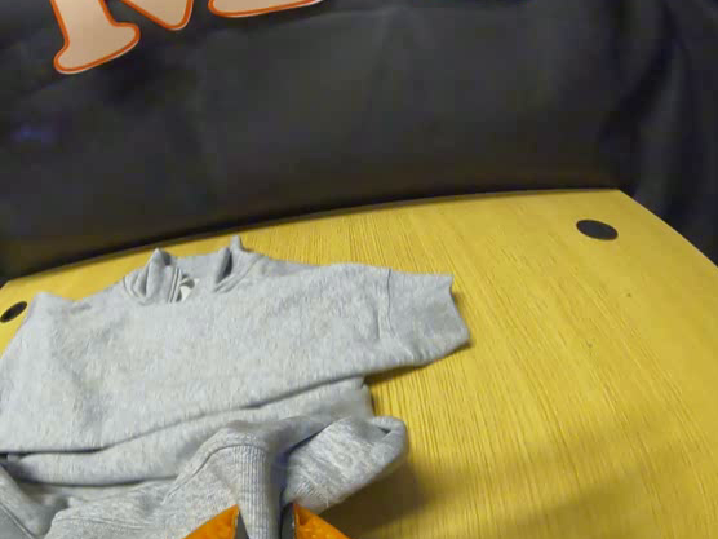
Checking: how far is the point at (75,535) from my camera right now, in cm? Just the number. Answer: 13.5
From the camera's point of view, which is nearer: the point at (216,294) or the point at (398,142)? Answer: point at (216,294)
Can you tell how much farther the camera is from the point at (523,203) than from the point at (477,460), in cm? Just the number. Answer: 33.5
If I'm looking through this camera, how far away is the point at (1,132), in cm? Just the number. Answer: 39.3
